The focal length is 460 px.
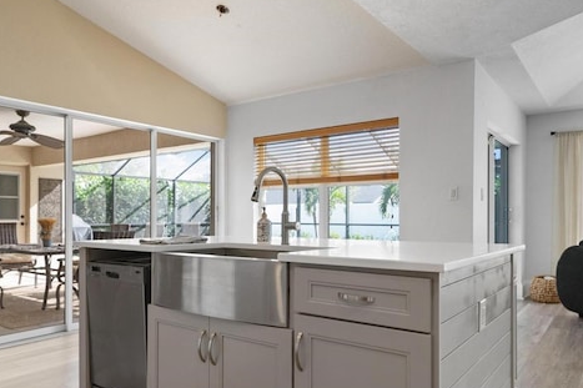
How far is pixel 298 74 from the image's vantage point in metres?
4.84

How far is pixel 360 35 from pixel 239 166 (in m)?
2.43

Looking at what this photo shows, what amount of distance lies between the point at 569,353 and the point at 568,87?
10.5ft

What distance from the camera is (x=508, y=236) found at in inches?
227

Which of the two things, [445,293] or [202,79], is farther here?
[202,79]

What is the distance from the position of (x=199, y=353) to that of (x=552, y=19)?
3175 millimetres

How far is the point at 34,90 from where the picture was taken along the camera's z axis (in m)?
3.96

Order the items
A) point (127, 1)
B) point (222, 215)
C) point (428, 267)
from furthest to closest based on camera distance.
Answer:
point (222, 215), point (127, 1), point (428, 267)

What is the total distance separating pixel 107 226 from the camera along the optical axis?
4604 millimetres

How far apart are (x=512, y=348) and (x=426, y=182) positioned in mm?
2196

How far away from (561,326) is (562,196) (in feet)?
7.01

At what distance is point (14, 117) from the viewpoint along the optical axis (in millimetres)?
3986

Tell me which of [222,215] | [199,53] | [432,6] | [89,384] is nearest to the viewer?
[89,384]

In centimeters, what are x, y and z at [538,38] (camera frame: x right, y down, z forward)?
(201, -126, 369)

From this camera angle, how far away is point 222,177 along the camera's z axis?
5.91 metres

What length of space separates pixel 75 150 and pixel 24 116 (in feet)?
1.62

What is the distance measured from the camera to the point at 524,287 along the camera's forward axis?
5659 mm

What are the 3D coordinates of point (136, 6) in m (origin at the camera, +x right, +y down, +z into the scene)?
(-1.33, -1.61, 4.08)

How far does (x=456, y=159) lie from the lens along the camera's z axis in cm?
403

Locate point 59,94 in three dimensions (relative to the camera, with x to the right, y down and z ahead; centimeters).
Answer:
(-202, -87, 413)

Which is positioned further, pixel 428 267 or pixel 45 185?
pixel 45 185

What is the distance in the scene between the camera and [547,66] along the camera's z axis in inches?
169
